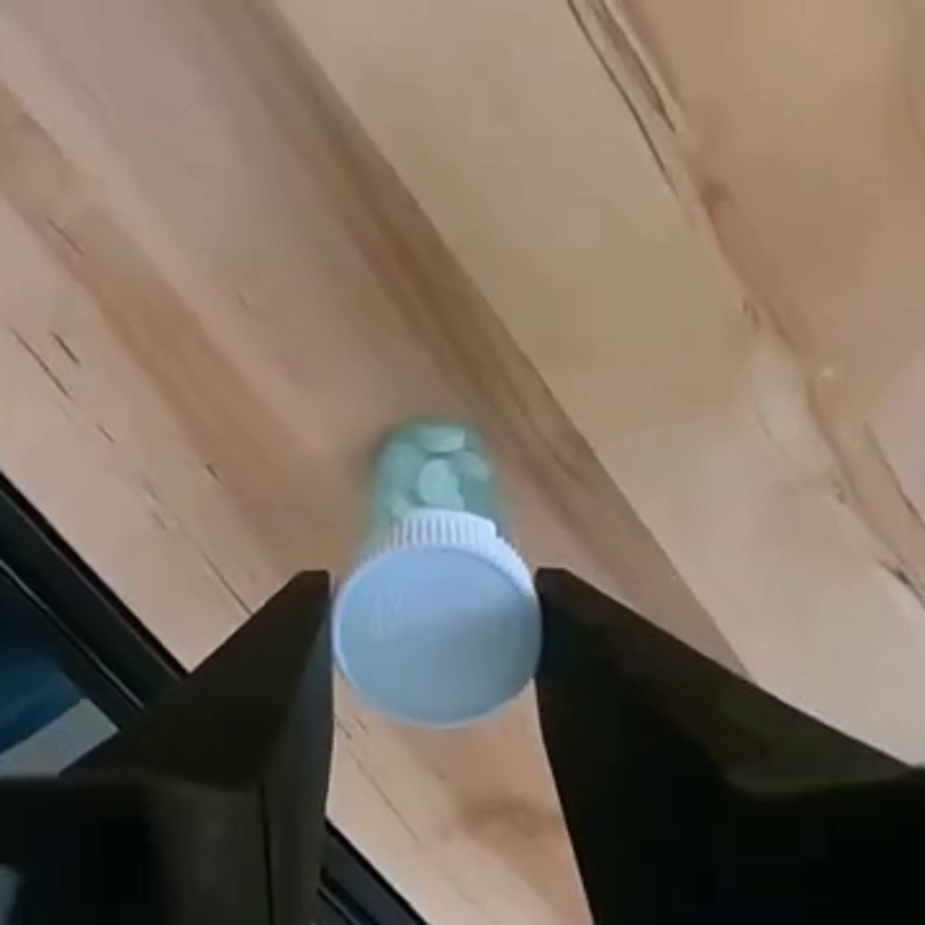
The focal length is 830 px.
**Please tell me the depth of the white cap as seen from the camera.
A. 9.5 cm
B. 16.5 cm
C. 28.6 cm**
A

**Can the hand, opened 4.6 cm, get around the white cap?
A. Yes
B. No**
A

